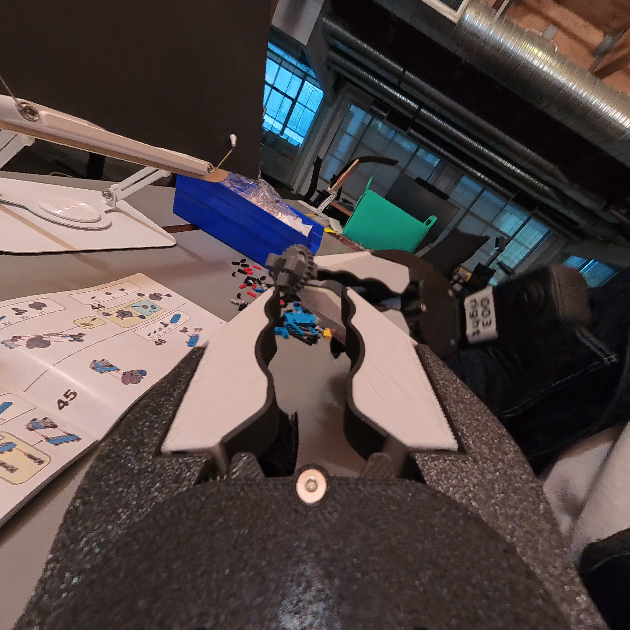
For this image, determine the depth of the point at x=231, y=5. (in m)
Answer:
0.354 m.
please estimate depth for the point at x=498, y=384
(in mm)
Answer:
357 mm.
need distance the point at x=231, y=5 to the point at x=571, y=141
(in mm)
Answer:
5654 mm.
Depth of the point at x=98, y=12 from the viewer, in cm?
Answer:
23.0 cm.
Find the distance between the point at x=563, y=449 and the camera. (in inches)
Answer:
11.8 in.
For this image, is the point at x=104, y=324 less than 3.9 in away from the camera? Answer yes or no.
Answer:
No.
